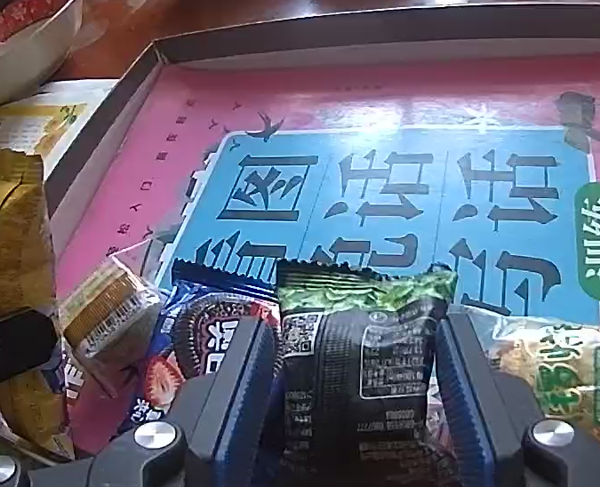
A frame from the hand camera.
Q1. Give me the depth of the spot at pixel <300, 403>.
A1. 11.7 centimeters.

Q2. How far into the scene is the spot at pixel <316, 91>, counting from the camera?
A2. 26.6 centimeters.

Q3. what is distance of the spot at pixel <588, 133> to the camera
A3. 19.8 centimeters.

